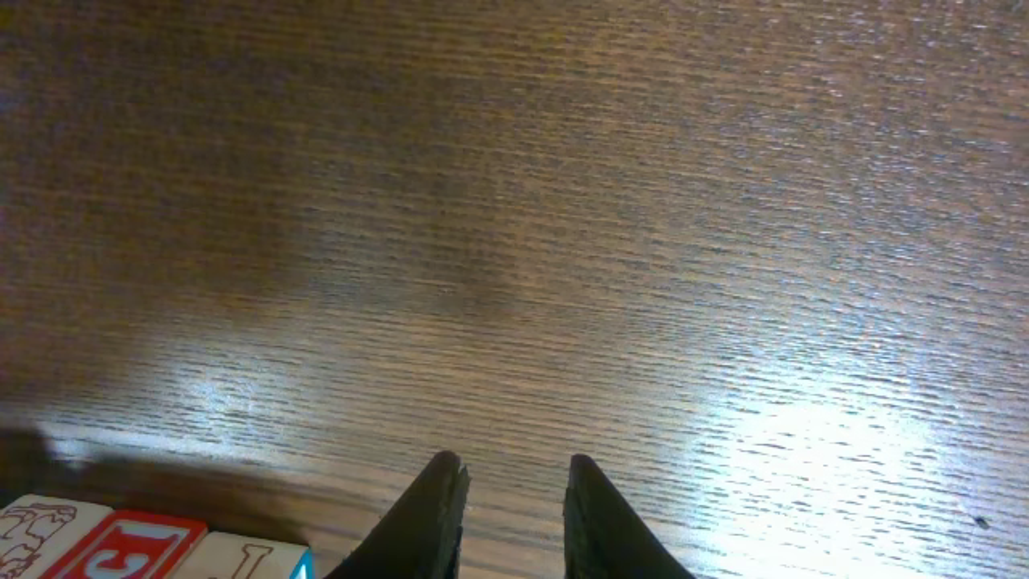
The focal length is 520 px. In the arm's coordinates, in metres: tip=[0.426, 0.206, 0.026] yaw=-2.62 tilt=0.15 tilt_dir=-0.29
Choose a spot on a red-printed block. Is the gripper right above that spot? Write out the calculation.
Red-printed block: at (137, 544)
Spot straight below the gripper: (524, 388)
Gap right in the picture ≈ -0.106 m
Gap up in the picture ≈ -0.051 m
Picture right, in the arm's axes = (cos(yaw), sin(yaw)) = (cos(-2.62), sin(-2.62)) = (-0.867, -0.498)
Picture up, in the arm's axes = (-sin(yaw), cos(yaw)) = (0.498, -0.867)
Move = gap right × picture right + gap up × picture up = -0.106 × (-0.867, -0.498) + (-0.051) × (0.498, -0.867) = (0.067, 0.097) m
New position = tip + move = (0.426, 0.206) + (0.067, 0.097) = (0.493, 0.303) m
Distance to move = √(0.067² + 0.097²) = 0.118 m
Lined up (within 0.02 m)? 0.118 ≥ 0.02, so no
